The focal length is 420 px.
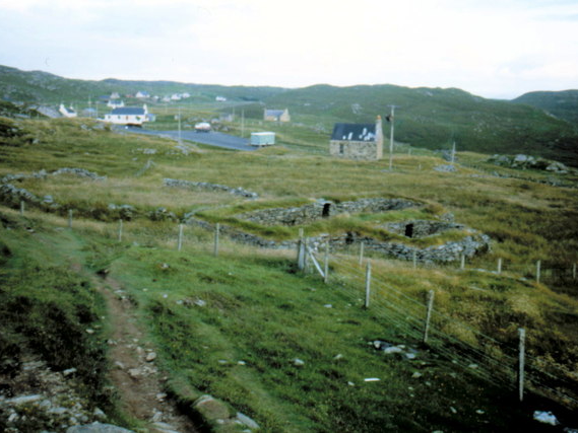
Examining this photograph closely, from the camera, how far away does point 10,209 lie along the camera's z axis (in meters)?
31.5

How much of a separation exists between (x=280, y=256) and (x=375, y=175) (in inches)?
1997

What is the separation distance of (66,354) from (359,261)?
19.9 metres

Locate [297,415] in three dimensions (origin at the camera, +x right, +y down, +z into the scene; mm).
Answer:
(181, 4467, 9527)

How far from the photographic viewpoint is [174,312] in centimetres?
1394

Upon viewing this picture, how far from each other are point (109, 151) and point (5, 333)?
72.3 meters

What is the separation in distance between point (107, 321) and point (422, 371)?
31.3ft

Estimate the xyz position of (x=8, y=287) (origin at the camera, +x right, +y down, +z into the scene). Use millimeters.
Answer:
(-8473, 2149, 12717)

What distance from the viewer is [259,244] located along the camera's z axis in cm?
3013

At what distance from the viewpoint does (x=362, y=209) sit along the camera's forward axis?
46109 mm

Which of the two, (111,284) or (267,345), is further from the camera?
(111,284)

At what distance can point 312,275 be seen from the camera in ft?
73.7

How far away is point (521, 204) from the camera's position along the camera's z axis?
2235 inches

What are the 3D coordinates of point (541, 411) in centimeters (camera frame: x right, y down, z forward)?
(660, 509, 1117)

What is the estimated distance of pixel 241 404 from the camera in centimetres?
929

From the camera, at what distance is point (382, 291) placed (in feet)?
67.5

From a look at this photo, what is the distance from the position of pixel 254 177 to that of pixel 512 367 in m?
52.7

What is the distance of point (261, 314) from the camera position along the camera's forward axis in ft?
51.3

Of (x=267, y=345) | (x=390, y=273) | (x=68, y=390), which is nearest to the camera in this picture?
(x=68, y=390)

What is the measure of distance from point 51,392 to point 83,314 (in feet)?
15.6

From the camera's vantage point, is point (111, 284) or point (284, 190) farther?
point (284, 190)

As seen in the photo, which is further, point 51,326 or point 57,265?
point 57,265

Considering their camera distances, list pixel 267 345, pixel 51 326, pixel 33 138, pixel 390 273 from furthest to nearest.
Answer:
pixel 33 138 > pixel 390 273 > pixel 267 345 > pixel 51 326
